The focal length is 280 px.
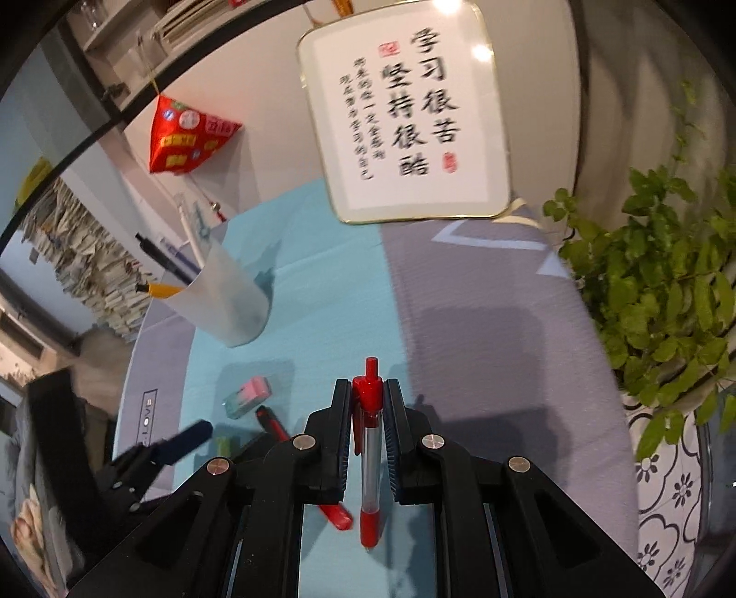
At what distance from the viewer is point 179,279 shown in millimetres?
229

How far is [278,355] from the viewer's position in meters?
0.249

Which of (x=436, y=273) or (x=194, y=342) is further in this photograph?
(x=194, y=342)

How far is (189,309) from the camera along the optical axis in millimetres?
213

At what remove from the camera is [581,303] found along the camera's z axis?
6.99 inches

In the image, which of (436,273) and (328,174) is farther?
(328,174)

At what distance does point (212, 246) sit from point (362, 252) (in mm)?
145

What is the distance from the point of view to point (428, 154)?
0.235m

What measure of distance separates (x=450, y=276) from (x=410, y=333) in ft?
0.204

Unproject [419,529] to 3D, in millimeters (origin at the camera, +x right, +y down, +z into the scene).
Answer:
(33, 135, 138)

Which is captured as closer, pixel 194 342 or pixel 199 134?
pixel 194 342

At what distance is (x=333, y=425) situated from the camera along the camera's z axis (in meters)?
0.087

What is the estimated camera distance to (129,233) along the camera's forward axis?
1.921 feet

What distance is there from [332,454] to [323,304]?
19.7 cm

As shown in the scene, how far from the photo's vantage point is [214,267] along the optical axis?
0.697 ft

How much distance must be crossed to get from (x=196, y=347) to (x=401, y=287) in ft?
0.812

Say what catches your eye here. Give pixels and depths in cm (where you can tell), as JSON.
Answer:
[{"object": "red-capped clear plastic click pen", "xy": [369, 442]}, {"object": "frosted white plastic pen cup", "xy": [230, 295], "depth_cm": 23.2}]

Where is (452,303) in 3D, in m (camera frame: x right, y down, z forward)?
(0.069, -0.009, 0.219)
